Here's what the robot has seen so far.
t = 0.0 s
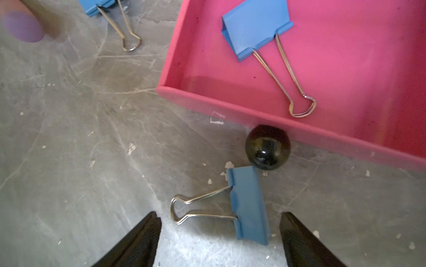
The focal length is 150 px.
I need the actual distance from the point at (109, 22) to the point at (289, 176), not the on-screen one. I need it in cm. 24 cm
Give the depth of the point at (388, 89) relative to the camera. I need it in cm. 11 cm
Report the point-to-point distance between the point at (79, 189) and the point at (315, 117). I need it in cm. 23 cm
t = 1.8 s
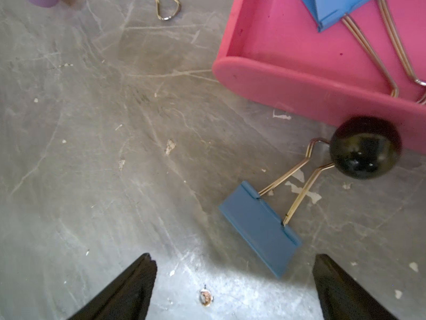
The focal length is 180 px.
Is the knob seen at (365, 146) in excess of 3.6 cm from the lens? yes
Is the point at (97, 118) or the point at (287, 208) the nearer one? the point at (287, 208)
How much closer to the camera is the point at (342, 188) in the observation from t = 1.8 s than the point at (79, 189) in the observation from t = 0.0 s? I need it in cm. 4 cm
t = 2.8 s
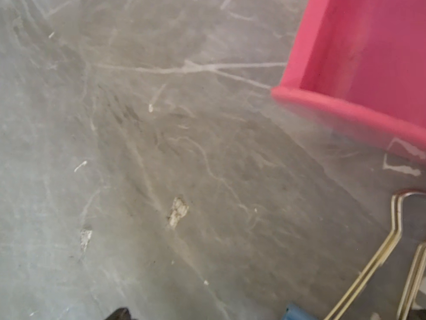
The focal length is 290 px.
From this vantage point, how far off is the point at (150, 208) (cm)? 13 cm
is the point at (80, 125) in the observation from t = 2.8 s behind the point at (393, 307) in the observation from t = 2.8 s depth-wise yes
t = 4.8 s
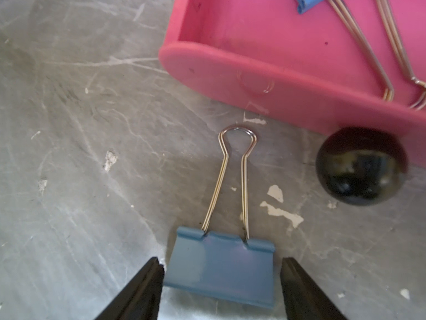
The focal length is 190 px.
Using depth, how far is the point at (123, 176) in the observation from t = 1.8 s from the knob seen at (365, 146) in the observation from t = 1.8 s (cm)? 16 cm
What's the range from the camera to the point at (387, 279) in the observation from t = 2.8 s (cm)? 9 cm
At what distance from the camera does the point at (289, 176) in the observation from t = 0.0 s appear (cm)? 13 cm
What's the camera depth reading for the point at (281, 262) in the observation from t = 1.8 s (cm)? 11 cm
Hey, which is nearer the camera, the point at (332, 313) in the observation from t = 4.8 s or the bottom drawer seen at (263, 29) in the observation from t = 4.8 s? the point at (332, 313) in the observation from t = 4.8 s
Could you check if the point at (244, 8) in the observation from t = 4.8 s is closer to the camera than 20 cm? yes
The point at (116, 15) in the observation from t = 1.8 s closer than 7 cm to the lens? no
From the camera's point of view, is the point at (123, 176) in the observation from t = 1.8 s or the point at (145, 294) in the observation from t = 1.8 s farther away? the point at (123, 176) in the observation from t = 1.8 s
